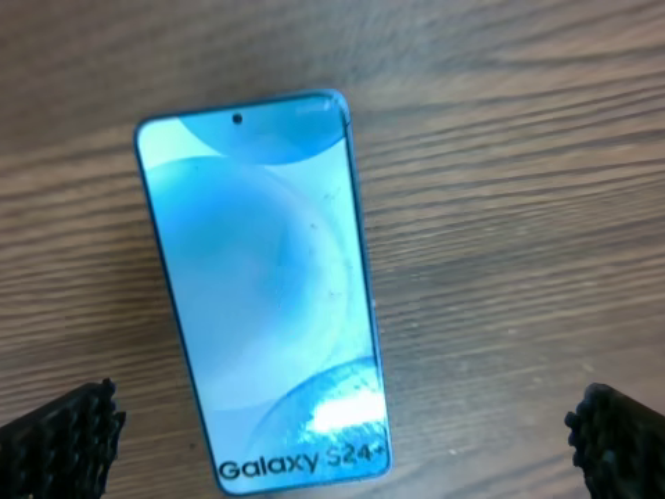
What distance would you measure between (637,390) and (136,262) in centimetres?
21.9

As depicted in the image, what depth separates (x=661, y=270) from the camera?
18.3cm

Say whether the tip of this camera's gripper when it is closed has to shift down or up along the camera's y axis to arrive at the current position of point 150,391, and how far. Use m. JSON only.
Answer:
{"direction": "down", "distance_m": 0.025}

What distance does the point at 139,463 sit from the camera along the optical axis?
195mm

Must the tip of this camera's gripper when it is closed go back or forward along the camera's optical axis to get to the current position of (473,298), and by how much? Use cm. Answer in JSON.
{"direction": "forward", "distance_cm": 8.8}

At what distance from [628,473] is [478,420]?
0.13m

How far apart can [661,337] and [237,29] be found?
0.691 ft

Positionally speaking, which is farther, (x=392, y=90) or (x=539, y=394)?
(x=539, y=394)

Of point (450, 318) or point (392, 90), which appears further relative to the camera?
point (450, 318)

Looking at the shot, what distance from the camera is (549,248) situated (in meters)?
0.18

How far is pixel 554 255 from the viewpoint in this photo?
18.0 centimetres

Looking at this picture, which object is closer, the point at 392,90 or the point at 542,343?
the point at 392,90

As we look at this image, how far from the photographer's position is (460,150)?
169 millimetres

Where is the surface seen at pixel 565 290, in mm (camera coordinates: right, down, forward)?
(96, 17, 183)

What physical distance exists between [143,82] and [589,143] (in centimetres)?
16.6

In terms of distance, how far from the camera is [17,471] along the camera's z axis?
6.6cm

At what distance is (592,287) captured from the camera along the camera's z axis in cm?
18.4

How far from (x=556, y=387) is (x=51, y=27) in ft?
0.79

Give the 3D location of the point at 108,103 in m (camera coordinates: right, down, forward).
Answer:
(-0.080, -0.052, 0.160)

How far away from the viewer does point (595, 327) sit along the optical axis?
0.19 metres

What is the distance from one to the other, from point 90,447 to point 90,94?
0.415ft

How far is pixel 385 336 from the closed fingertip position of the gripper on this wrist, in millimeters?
93

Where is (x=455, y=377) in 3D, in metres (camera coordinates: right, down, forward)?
(0.052, 0.054, 0.191)

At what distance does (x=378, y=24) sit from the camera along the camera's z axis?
0.517ft

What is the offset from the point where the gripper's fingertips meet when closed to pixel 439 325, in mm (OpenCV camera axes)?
(45, -3, 90)
